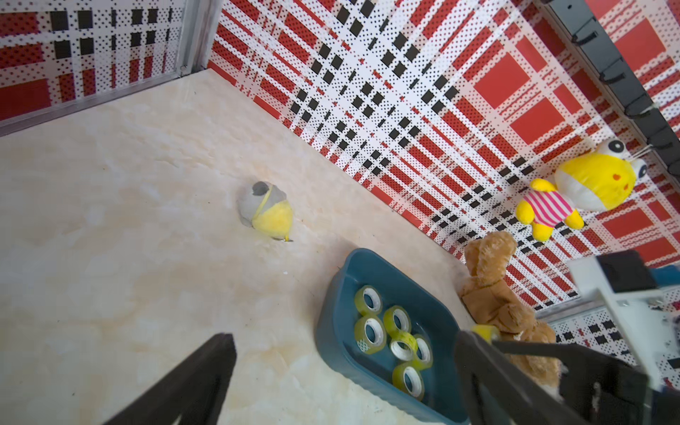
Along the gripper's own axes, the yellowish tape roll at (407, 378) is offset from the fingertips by 0.10 m right, 0.29 m down and 0.15 m forward.
